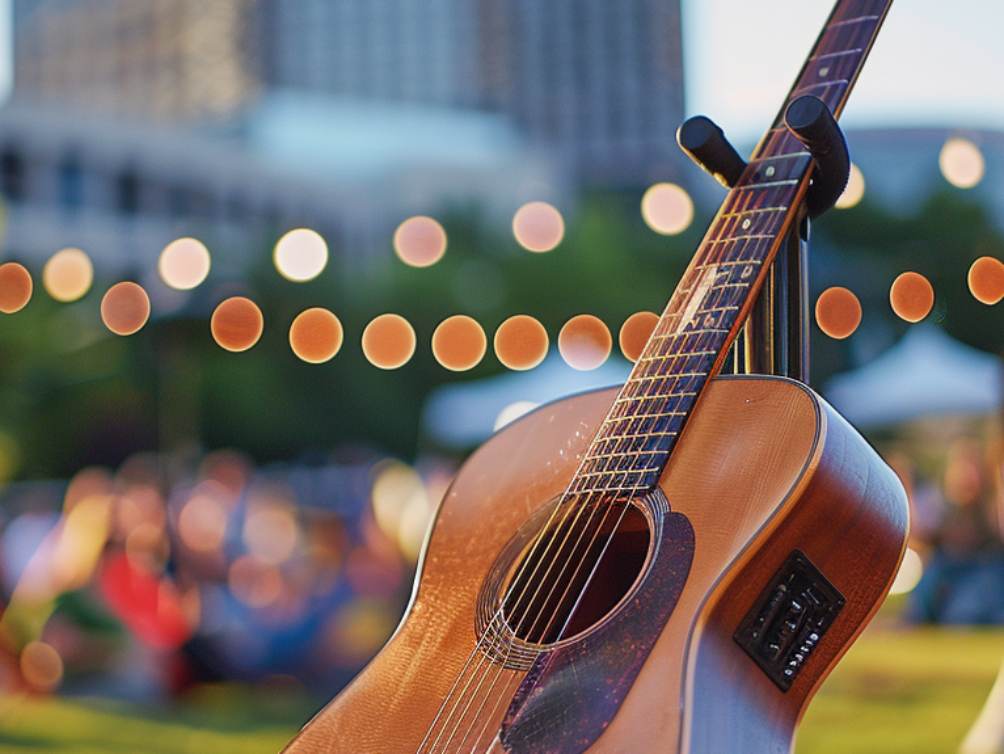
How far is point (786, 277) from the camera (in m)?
1.40
